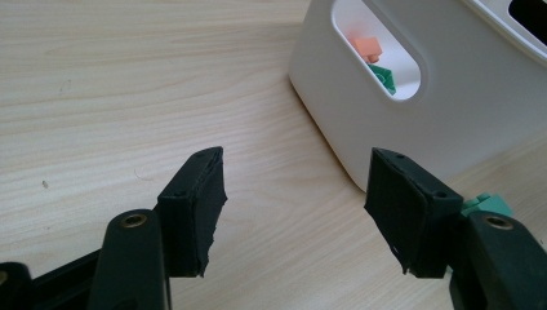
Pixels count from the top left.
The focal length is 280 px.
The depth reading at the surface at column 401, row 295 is 19.9 cm.
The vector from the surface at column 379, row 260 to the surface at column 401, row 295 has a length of 2.7 cm.
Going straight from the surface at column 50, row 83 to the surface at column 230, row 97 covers 13.5 cm.
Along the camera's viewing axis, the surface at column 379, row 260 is 20.8 cm out.
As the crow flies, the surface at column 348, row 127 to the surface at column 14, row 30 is 27.7 cm.
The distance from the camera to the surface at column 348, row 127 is 21.1 cm.
